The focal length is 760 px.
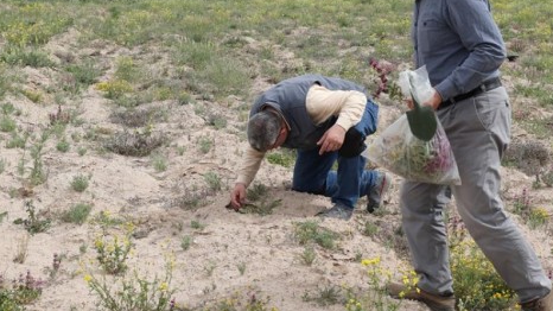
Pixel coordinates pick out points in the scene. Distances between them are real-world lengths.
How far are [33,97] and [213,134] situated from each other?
7.78 feet

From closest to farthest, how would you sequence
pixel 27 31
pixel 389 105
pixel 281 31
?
pixel 389 105 < pixel 27 31 < pixel 281 31

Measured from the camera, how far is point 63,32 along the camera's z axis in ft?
41.7

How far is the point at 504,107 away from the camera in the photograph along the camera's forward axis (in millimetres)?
4026

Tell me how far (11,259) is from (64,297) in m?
0.68

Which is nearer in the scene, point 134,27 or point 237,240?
point 237,240

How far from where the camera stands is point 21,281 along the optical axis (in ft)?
15.6

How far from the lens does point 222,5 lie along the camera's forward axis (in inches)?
694

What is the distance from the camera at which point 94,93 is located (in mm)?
9686

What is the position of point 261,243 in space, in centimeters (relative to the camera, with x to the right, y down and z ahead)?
(-11, 64, 547)

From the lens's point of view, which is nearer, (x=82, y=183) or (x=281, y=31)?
(x=82, y=183)

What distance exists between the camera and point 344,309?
4.55 meters

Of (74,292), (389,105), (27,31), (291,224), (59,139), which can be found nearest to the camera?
(74,292)

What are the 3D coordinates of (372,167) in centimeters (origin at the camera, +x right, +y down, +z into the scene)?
(90, 12, 711)

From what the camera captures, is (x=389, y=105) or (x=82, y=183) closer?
(x=82, y=183)

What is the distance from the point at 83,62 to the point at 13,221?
5682 millimetres

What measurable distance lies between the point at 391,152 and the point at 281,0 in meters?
16.7

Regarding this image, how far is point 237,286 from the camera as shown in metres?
4.88

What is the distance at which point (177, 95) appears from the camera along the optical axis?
943 centimetres

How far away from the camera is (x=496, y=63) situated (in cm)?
382

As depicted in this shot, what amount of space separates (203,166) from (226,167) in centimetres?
22

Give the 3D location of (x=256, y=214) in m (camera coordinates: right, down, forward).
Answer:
(-0.16, 0.47, 6.05)

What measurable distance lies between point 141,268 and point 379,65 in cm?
208
